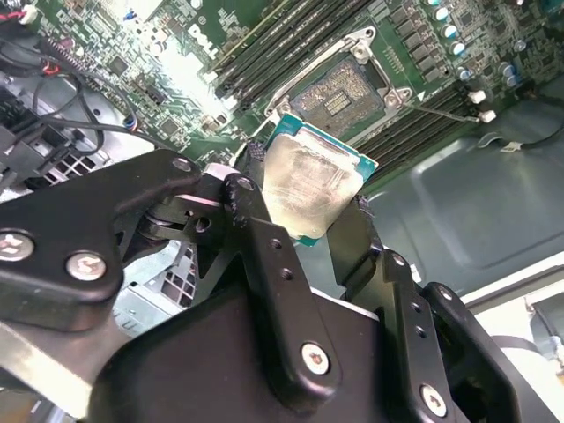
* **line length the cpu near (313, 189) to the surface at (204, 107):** 17.4 centimeters
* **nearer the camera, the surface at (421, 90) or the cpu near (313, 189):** The cpu near (313, 189)
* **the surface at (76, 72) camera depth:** 26.3 centimeters
